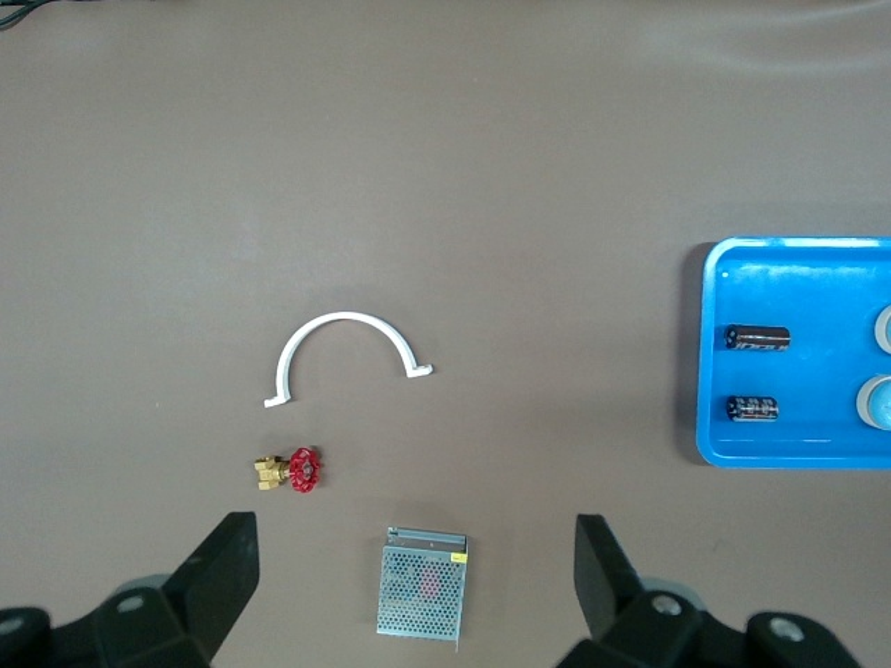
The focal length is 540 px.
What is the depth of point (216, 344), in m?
0.65
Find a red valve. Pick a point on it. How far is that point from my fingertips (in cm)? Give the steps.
Where the fingertips would meet: at (416, 543), depth ≈ 16.4 cm
Red valve: at (304, 459), depth ≈ 62.6 cm
Ahead = object depth - fingertip depth = 62.6 - 16.4 = 46.2 cm
Right of the fingertips ≈ -15.9 cm
Down from the fingertips ≈ 7.7 cm
Total distance = √(ahead² + right² + down²) = √(46.2² + (-15.9)² + 7.7²) = 49.5 cm
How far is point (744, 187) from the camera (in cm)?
62.1
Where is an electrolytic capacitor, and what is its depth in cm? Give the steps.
Position in the image: (741, 337)
Edge pixels: (726, 337), (790, 337)
Size in pixels = 790 - 726 = 64 px
Physical size ≈ 6.8 cm
Depth = focal length × physical size / size in pixels = 540 × 6.8 / 64 = 57.4 cm
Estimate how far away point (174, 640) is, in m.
0.09
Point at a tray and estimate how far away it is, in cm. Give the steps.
Position in the image: (824, 288)
Edge pixels: (793, 238), (793, 466)
Size in pixels = 466 - 238 = 228 px
Physical size ≈ 25.8 cm
Depth = focal length × physical size / size in pixels = 540 × 25.8 / 228 = 61.1 cm
